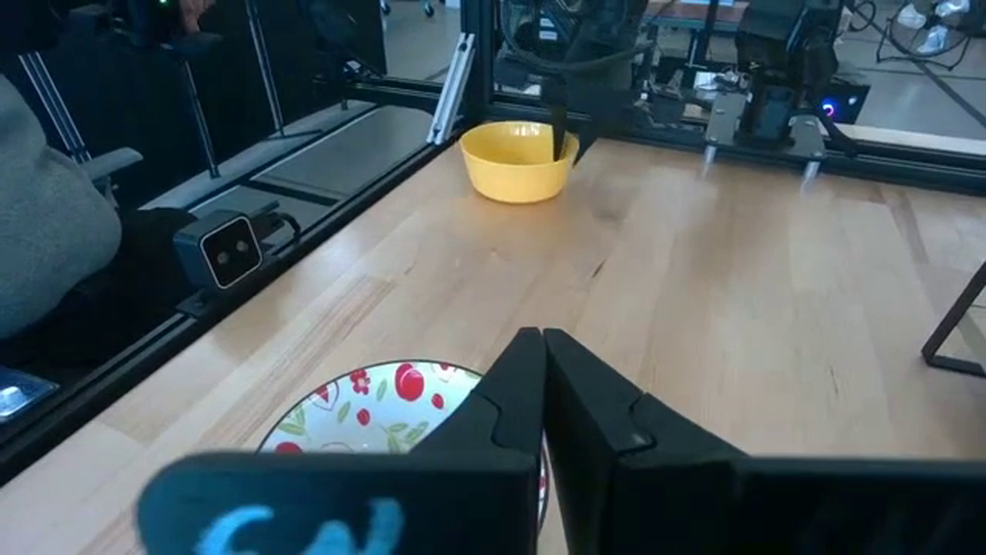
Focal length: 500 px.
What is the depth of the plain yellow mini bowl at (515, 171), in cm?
51.4
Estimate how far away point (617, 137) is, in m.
0.682
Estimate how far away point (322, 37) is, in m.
0.769
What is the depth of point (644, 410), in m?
0.068
